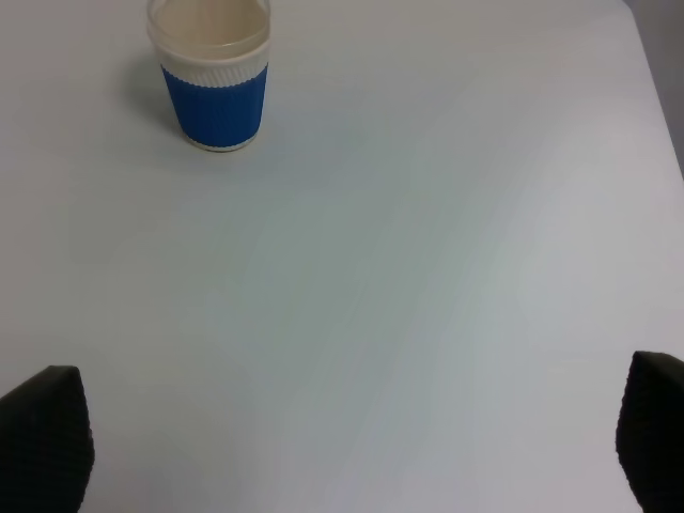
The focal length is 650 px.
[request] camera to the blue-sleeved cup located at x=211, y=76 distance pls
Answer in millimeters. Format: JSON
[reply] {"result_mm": 322}
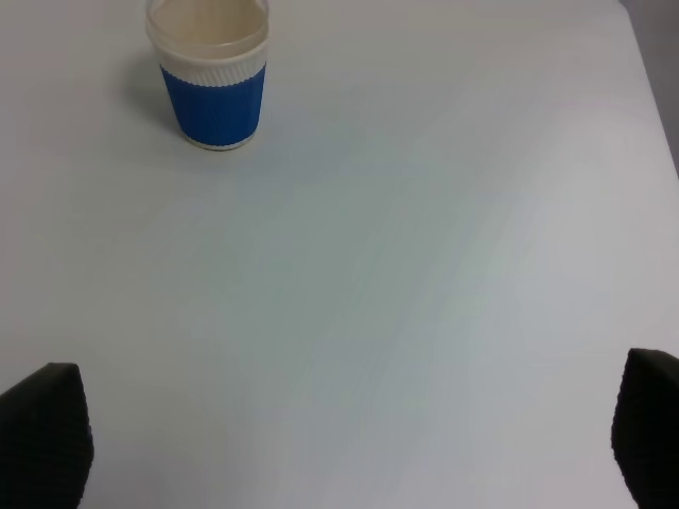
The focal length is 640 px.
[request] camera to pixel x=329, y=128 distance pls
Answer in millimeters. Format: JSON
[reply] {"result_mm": 397}
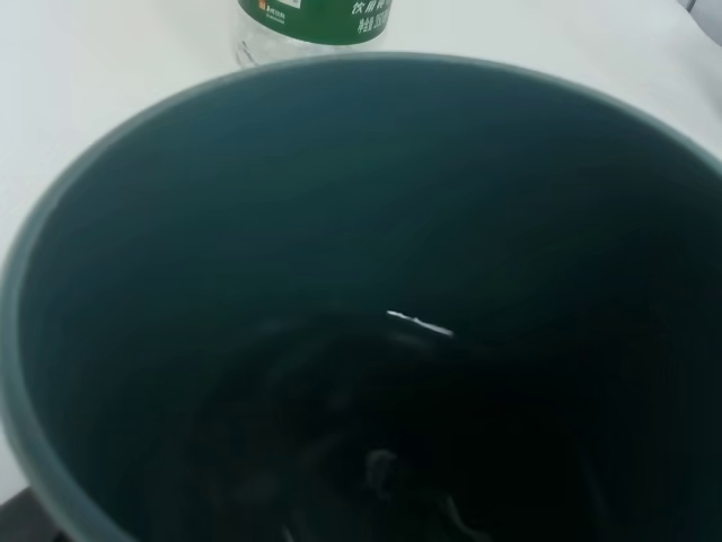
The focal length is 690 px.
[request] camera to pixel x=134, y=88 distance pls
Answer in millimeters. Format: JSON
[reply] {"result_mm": 277}
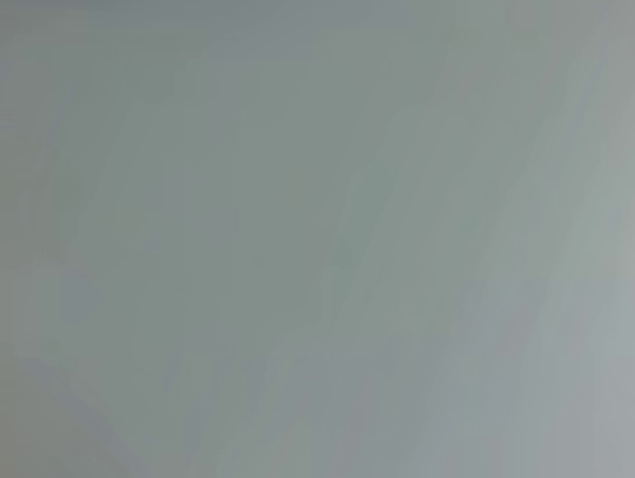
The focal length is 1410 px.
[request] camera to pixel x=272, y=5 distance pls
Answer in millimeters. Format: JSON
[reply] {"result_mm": 369}
